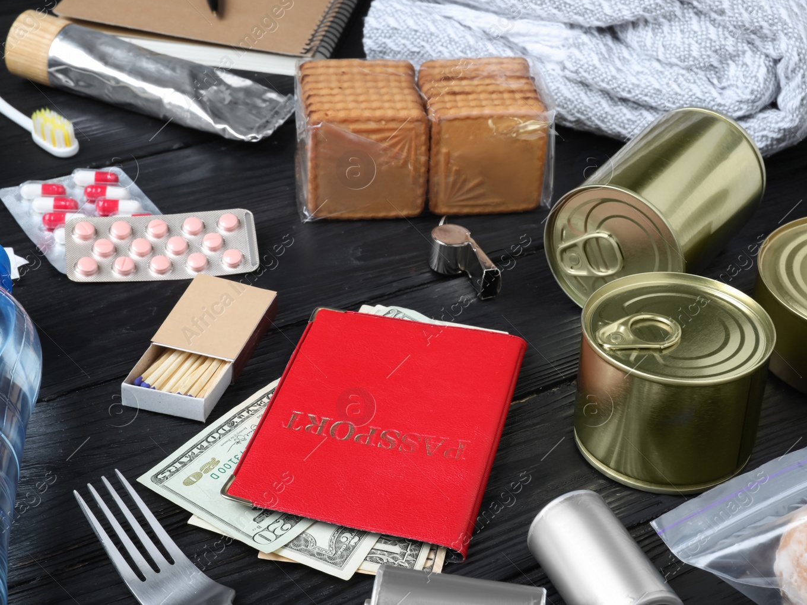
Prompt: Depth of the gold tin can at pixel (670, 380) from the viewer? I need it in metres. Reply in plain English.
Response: Maybe 0.480 m.

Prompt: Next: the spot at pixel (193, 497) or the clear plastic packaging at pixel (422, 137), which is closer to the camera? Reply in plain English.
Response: Should be the spot at pixel (193, 497).

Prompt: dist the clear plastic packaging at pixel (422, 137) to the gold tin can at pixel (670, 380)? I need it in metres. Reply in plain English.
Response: About 0.199 m apart.

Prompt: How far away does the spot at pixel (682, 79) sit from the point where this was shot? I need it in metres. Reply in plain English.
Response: Maybe 0.666 m.

